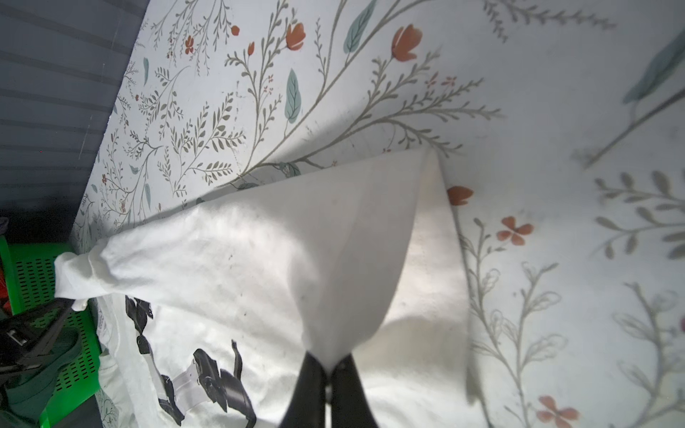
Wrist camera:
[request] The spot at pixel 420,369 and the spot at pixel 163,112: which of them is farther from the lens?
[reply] spot at pixel 163,112
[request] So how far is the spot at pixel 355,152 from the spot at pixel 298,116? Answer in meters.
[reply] 0.049
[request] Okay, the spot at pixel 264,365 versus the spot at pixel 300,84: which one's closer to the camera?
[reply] spot at pixel 300,84
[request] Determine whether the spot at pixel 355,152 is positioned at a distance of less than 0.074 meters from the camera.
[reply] No
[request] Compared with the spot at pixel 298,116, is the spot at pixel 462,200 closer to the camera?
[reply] Yes
